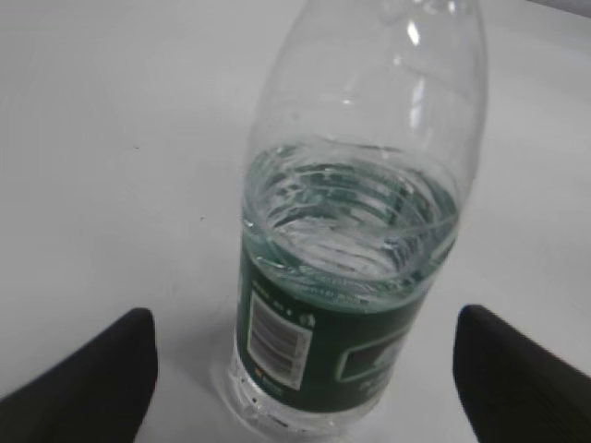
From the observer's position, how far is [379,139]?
325mm

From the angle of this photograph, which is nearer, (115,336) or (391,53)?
(115,336)

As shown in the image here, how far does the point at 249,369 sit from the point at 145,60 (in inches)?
11.97

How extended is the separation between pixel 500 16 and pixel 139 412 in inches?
24.05

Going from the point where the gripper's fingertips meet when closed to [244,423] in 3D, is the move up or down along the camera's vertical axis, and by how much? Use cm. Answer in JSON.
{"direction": "down", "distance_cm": 4.4}

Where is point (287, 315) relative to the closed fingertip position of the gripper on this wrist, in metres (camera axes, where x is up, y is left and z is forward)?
(0.006, 0.005, 0.002)

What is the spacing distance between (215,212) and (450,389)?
14.3 cm

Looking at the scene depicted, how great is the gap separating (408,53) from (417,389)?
35.0cm

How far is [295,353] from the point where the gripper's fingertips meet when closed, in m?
0.013

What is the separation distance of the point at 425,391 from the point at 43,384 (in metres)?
0.147

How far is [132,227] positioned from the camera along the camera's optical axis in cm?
23.4

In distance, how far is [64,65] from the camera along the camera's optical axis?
0.352 meters

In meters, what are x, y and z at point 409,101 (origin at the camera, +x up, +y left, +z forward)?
(0.086, -0.093, 0.373)

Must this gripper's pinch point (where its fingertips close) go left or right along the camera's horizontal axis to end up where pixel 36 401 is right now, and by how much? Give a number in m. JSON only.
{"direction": "left", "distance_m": 0.046}

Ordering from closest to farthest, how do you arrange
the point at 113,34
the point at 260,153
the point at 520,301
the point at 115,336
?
the point at 115,336 < the point at 520,301 < the point at 260,153 < the point at 113,34

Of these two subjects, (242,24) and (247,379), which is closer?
(247,379)

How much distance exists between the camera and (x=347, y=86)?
0.382 m

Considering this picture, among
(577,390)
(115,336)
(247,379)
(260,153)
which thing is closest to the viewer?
(577,390)

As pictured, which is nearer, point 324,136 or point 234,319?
point 234,319

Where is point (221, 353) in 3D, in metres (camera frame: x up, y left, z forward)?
(-0.060, 0.031, 0.187)

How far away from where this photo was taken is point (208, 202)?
0.837 feet

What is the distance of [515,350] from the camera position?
9.2 cm

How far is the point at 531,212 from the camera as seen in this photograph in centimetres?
28.2

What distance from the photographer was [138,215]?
0.792 feet

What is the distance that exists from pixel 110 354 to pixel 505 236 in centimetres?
23.2

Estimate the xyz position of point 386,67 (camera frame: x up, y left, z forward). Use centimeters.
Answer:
(12.7, -8.3, 41.8)

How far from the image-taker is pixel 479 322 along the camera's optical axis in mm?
104
